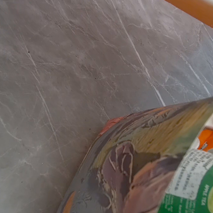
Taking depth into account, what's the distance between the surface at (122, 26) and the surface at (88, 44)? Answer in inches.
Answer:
3.6
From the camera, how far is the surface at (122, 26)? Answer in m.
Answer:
0.453
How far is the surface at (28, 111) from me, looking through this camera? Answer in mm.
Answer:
338
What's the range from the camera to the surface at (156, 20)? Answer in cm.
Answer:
49.2
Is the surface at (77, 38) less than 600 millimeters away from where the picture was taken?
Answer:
yes
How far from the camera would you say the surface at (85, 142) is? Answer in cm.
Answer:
34.9
